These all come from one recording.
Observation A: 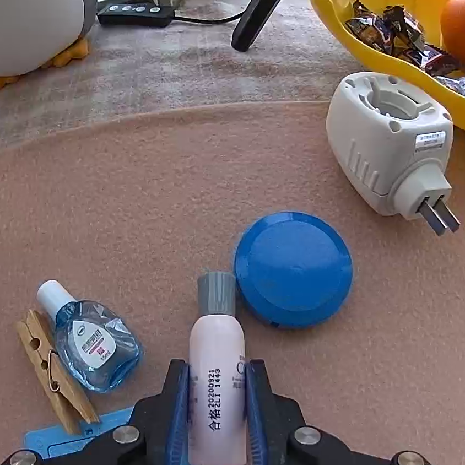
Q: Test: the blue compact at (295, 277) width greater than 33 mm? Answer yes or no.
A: Yes
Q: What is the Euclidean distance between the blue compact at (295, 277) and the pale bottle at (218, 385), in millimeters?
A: 54 mm
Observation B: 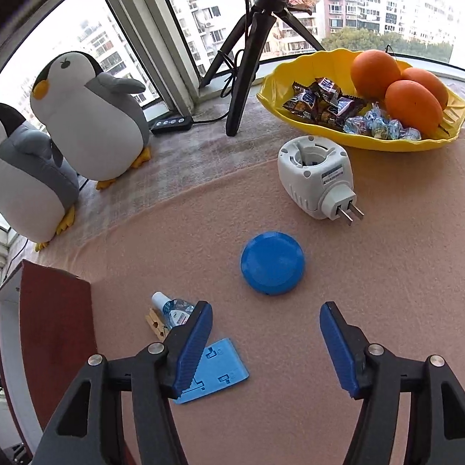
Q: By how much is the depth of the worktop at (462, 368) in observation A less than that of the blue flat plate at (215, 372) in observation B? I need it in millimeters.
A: 25 mm
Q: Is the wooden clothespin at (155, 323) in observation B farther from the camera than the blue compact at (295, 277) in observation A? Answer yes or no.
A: Yes
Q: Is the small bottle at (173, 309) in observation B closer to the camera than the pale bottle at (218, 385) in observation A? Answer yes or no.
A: No
